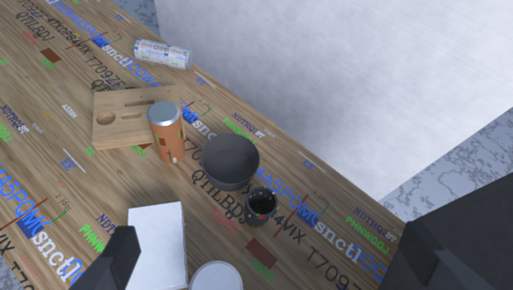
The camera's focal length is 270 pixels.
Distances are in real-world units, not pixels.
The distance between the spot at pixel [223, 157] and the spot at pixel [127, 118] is 22 centimeters.
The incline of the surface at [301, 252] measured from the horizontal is 0 degrees.
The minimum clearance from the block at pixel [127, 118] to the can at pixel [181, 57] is 6 centimeters.
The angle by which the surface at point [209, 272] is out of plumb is 90 degrees.
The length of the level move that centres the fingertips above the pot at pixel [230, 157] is 23 centimeters.
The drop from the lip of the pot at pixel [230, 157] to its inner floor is 5 centimeters.
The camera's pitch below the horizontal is 56 degrees.
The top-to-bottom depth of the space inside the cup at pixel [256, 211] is 8 centimeters.
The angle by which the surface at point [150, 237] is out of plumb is 90 degrees.
